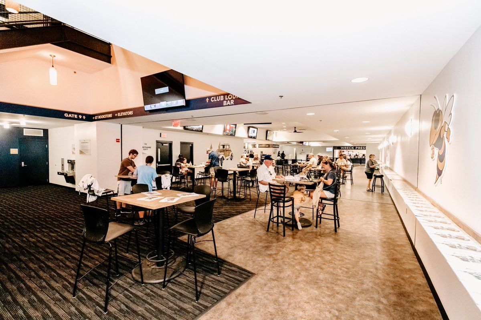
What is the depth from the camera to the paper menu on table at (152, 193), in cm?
337.1
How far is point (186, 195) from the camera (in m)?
3.271
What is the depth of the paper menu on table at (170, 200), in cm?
291.8
